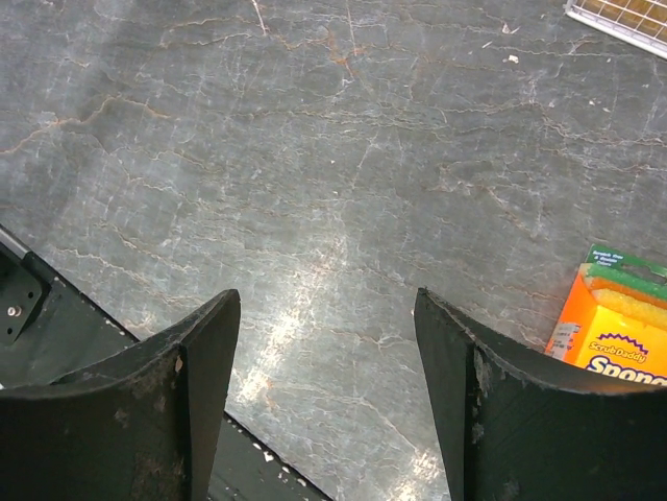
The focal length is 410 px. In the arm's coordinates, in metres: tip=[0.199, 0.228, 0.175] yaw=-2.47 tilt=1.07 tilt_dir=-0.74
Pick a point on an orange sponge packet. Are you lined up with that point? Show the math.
Orange sponge packet: pixel (610, 333)
Spot straight below the gripper: (387, 310)
Gap right in the picture: about 0.123 m
Gap up in the picture: about -0.015 m
Picture right, in the arm's axes = (cos(yaw), sin(yaw)) = (cos(-2.47), sin(-2.47)) = (-0.783, -0.622)
Picture up, in the arm's axes = (-sin(yaw), cos(yaw)) = (0.622, -0.783)
Move = gap right * picture right + gap up * picture up = 0.123 * (-0.783, -0.622) + (-0.015) * (0.622, -0.783) = (-0.106, -0.065) m
New position = tip + move = (0.199, 0.228) + (-0.106, -0.065) = (0.093, 0.163) m
Distance to move = sqrt((-0.106)^2 + (-0.065)^2) = 0.124 m
Lined up (within 0.02 m)? 0.124 >= 0.02, so no
